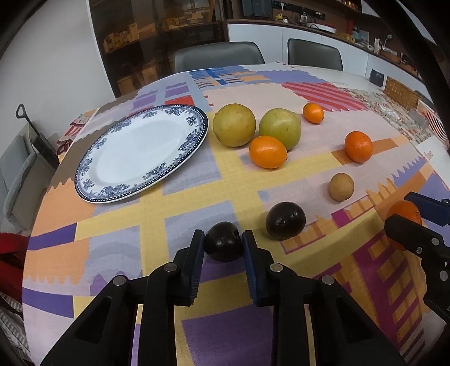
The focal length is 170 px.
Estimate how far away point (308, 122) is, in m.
0.225
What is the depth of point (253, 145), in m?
0.158
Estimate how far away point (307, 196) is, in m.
0.146
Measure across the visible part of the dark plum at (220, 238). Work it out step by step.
Real size ~ 2.8 cm
Edge pixels: (215, 224), (229, 262)
Apparent size = sqrt((229 - 215)**2 + (262 - 224)**2) = 40 px
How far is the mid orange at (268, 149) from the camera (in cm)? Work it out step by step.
Real size ~ 3.2 cm
Edge pixels: (268, 135), (268, 169)
Apparent size = 169 - 135 = 34 px
Distance from the camera = focal length * real size / apparent size = 170 * 3.2 / 34 = 16.0 cm
